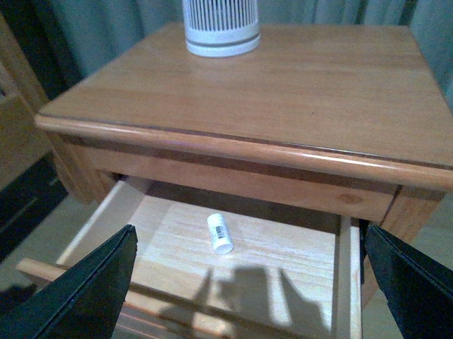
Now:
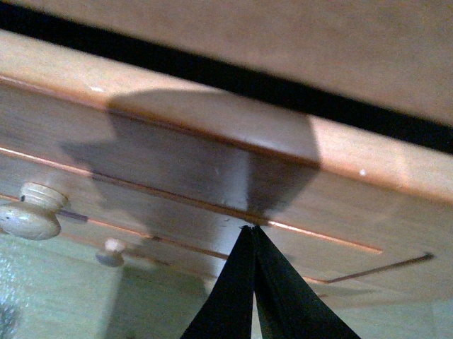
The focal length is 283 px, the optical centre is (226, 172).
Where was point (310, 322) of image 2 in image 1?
on the gripper
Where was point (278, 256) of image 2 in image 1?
on the gripper
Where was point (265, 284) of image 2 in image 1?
on the gripper
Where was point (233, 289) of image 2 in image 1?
on the gripper
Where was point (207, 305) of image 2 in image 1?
on the gripper
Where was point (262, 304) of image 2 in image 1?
on the gripper
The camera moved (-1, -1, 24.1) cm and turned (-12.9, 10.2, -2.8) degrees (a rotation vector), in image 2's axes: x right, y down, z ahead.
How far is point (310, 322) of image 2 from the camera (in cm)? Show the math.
Same point in image 1: it moves with the camera, so can't triangulate
Estimated depth ≈ 6.0 cm
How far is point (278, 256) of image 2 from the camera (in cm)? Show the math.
Same point in image 1: it moves with the camera, so can't triangulate
Estimated depth ≈ 8.0 cm
